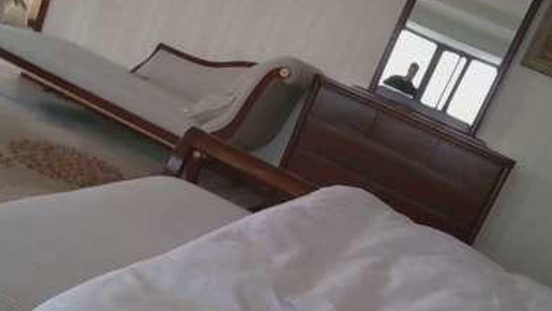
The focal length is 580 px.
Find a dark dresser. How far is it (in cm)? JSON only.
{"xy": [356, 138], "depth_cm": 307.6}
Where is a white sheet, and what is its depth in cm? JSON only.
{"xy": [324, 299], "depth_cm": 77.8}
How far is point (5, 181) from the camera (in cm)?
226.8
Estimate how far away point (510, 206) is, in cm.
335.9
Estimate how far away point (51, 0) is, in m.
3.89
